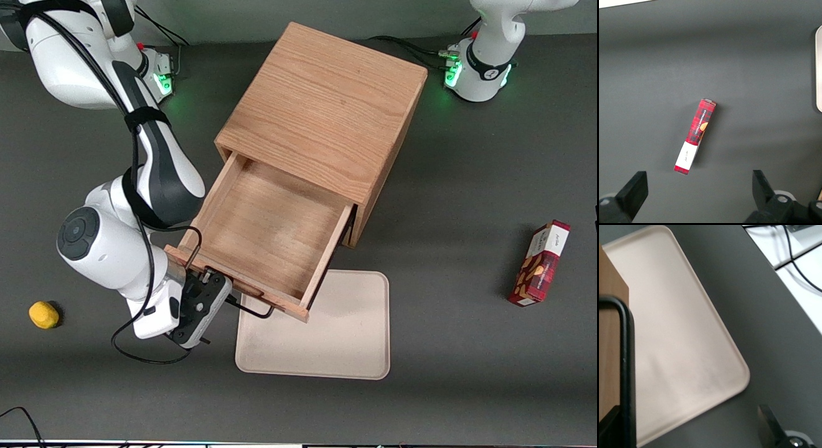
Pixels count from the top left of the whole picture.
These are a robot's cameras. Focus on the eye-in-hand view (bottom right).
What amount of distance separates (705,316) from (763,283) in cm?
13.6

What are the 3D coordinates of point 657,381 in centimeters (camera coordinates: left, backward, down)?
(9.6, -40.4, 8.2)

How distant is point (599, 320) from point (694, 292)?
0.294 m

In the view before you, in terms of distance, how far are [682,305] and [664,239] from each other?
15.6cm

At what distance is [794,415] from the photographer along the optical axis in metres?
0.398

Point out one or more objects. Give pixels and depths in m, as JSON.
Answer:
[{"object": "handle bar", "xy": [626, 367], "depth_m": 0.134}]

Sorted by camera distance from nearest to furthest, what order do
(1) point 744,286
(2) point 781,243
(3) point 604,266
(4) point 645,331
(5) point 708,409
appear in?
(3) point 604,266
(5) point 708,409
(4) point 645,331
(1) point 744,286
(2) point 781,243

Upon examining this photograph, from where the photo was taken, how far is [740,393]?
40.4 centimetres

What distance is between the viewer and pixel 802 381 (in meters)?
0.412

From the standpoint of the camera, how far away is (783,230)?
510 millimetres

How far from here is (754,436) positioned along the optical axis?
0.388 metres

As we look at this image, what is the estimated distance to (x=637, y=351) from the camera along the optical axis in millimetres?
416

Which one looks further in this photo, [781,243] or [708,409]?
[781,243]

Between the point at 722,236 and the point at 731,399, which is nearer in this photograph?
the point at 731,399

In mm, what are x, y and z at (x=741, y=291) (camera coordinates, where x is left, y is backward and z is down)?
(-61, -449, -91)

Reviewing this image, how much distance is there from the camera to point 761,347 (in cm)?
42.4

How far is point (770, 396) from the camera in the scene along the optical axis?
0.404 metres

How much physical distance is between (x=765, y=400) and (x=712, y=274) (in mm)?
265
